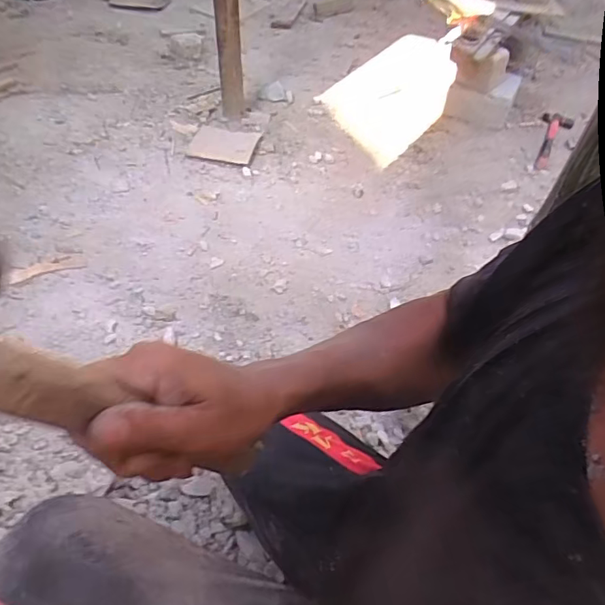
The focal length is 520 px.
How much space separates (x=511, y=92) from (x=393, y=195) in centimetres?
59.4

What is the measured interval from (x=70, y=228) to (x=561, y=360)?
117.8 cm

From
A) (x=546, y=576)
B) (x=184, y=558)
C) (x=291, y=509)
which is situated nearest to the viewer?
(x=546, y=576)

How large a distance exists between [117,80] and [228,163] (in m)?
0.50

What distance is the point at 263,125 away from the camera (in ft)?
4.89

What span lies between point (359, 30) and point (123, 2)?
0.95 metres

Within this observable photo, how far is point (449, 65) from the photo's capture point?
5.316 feet

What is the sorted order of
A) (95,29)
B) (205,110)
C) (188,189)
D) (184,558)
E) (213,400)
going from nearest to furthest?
(213,400), (184,558), (188,189), (205,110), (95,29)

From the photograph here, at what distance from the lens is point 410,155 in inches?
56.80

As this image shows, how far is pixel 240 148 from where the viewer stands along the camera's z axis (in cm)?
141.0

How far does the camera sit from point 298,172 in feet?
4.57

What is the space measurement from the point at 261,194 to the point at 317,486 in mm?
883

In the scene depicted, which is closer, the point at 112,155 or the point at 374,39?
the point at 112,155

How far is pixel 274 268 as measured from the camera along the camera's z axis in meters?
1.15

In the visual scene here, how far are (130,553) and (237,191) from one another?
1054mm

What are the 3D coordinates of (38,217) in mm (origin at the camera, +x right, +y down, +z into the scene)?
(-623, -201, 1219)

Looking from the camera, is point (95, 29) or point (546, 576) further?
point (95, 29)

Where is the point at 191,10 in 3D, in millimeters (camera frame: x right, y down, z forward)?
(-429, -1131, 2008)

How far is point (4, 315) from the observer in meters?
1.02

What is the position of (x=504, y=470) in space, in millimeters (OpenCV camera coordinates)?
(86, 71, 220)

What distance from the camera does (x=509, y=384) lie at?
0.803 ft

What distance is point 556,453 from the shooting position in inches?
7.86
